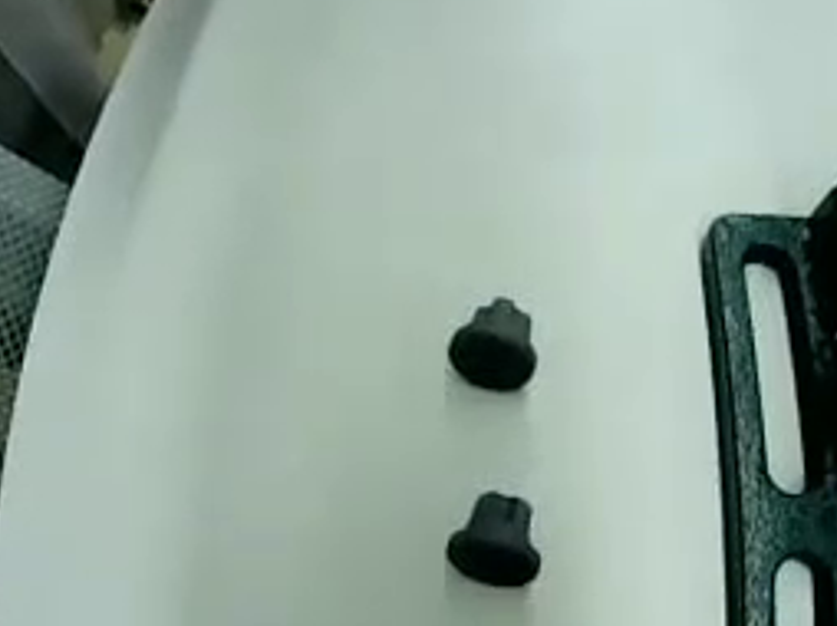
Input: I'm about to grab the small dark stopper at column 492, row 350. How wide is it? Roughly is fine. Spell it out.
Output: Nineteen millimetres.
Input: Tell me the distance between the camera and the small dark stopper at column 492, row 350. Roughly is fine. Spell it out.
Output: One hundred forty-seven millimetres.
